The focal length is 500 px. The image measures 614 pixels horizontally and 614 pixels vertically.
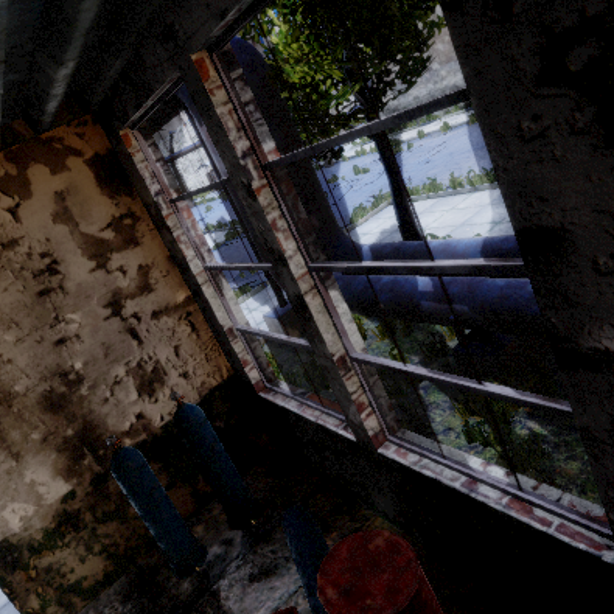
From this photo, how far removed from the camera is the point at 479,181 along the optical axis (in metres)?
12.9

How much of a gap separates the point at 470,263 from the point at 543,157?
29.3 inches

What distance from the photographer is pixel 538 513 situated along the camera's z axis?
3.08 m

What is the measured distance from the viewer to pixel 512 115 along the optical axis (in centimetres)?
177

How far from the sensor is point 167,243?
5.29 m

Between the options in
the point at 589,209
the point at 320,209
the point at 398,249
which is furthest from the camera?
the point at 320,209

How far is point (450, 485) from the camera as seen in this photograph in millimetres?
3491

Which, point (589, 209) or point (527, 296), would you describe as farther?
point (527, 296)

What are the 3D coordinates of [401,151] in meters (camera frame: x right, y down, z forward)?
(4.12, -7.02, 22.91)

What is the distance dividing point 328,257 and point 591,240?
7.12 m

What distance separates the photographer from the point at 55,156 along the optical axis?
4.67 m

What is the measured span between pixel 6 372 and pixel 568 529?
4.68 metres

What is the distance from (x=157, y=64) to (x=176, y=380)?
3.41m

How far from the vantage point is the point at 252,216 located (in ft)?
11.5

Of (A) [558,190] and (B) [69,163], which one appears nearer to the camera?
(A) [558,190]

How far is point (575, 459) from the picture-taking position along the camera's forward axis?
4.75 m

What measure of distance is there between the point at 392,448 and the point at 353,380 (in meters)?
0.64

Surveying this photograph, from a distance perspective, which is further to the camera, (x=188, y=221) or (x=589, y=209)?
(x=188, y=221)

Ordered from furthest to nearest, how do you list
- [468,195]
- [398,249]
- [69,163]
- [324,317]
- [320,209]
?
[468,195], [320,209], [398,249], [69,163], [324,317]

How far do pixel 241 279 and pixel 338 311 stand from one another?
11544 millimetres

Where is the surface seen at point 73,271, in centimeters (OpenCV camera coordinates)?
(-241, -37, 485)

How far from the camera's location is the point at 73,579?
5088 millimetres

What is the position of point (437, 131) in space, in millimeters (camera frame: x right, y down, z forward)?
(5919, -8219, 23935)
